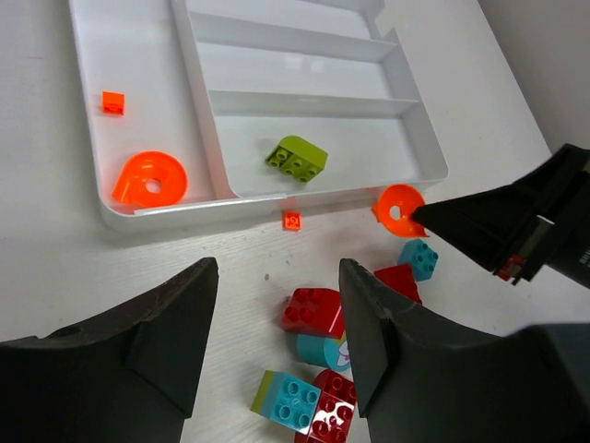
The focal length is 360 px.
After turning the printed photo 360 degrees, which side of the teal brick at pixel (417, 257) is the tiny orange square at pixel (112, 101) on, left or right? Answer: left
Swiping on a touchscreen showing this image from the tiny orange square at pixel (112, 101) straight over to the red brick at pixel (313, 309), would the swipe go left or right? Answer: right
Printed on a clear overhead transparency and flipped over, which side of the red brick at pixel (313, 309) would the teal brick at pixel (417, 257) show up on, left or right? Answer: left
